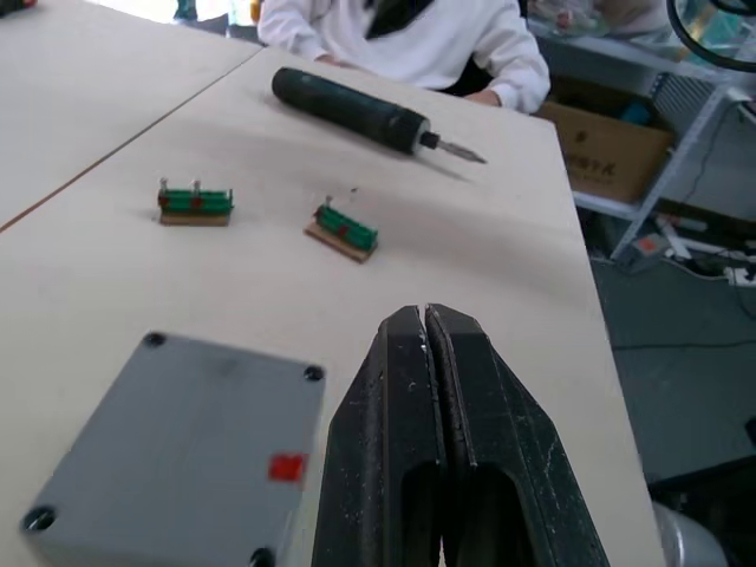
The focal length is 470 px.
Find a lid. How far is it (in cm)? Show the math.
Location: (183, 431)
Edges: (75, 442), (301, 490)
Size in the image = sqrt((301 - 75)**2 + (490 - 442)**2) = 231 px
Actual size ~ 7.1 cm
Depth = focal length * actual size / size in the image = 470 * 7.1 / 231 = 14.4 cm
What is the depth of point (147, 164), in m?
0.35
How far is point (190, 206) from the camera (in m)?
0.31
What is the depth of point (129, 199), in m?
0.32
